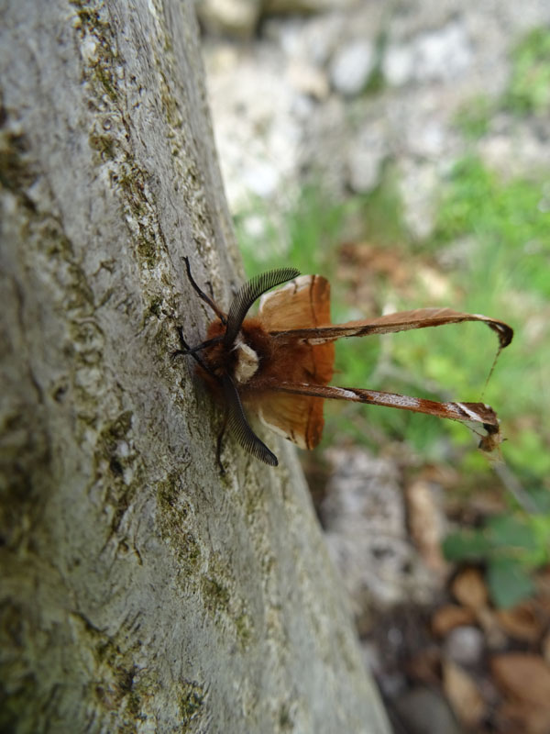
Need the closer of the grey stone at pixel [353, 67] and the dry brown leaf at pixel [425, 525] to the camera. The dry brown leaf.
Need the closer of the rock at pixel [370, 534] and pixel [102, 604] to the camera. Pixel [102, 604].
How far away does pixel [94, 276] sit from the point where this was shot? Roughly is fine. About 12cm.
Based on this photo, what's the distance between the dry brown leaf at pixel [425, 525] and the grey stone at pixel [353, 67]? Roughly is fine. About 60cm.
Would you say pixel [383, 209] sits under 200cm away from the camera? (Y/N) Y.
